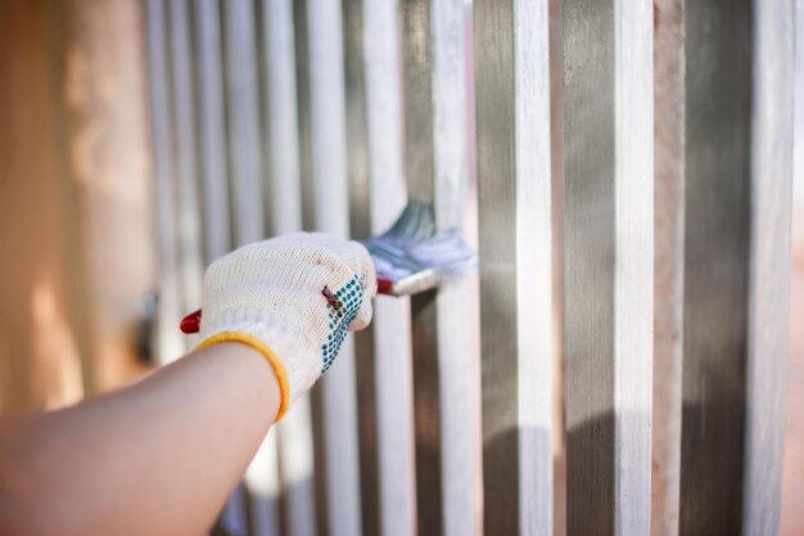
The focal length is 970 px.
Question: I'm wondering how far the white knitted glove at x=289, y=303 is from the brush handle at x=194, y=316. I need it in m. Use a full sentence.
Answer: The direct distance between the brush handle at x=194, y=316 and the white knitted glove at x=289, y=303 works out to 0.074 m.

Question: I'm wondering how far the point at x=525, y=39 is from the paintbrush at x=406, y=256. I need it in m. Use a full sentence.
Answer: The direct distance between the paintbrush at x=406, y=256 and the point at x=525, y=39 works out to 0.162 m.

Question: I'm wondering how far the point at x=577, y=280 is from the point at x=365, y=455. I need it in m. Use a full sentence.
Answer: The direct distance between the point at x=365, y=455 and the point at x=577, y=280 works out to 0.271 m.

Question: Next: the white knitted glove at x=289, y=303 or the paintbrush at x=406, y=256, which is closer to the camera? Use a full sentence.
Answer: From the camera's viewpoint, the closer of the white knitted glove at x=289, y=303 and the paintbrush at x=406, y=256 is the white knitted glove.

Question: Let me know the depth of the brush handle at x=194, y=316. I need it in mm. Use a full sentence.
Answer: Along the camera's viewing axis, the brush handle at x=194, y=316 is 567 mm out.

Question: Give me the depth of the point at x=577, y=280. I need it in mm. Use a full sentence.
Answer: From the viewpoint of this photo, the point at x=577, y=280 is 573 mm away.

